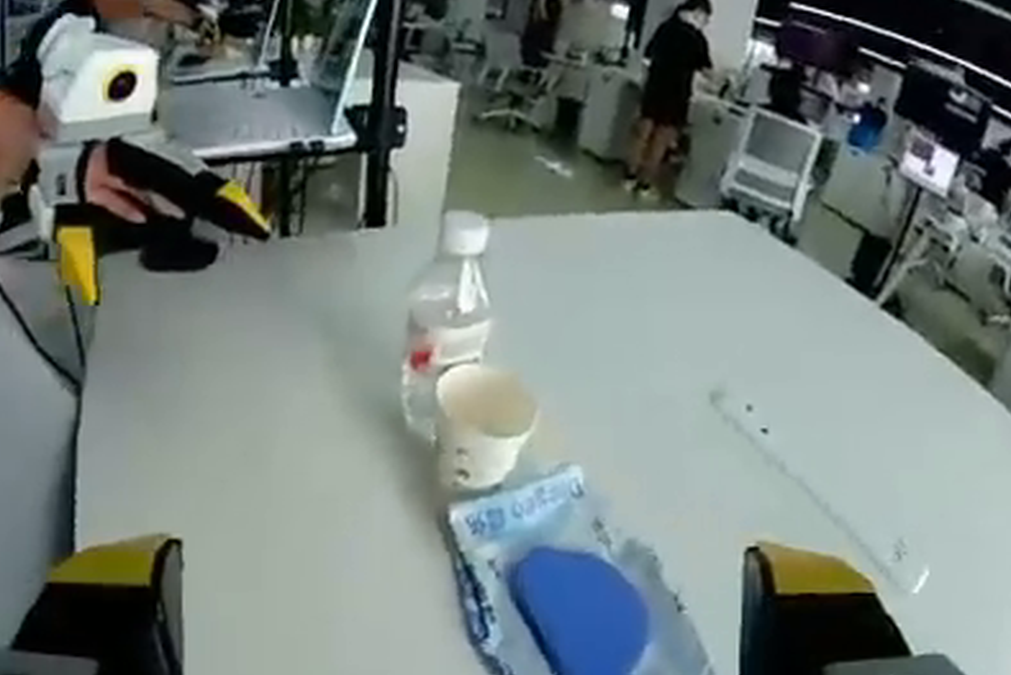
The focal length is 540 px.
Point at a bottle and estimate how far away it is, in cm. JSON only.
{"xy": [450, 319], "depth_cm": 36.3}
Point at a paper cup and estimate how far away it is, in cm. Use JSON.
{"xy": [486, 406], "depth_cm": 35.0}
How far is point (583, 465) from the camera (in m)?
0.420
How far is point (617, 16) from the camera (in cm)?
479.9
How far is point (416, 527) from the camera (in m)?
0.352
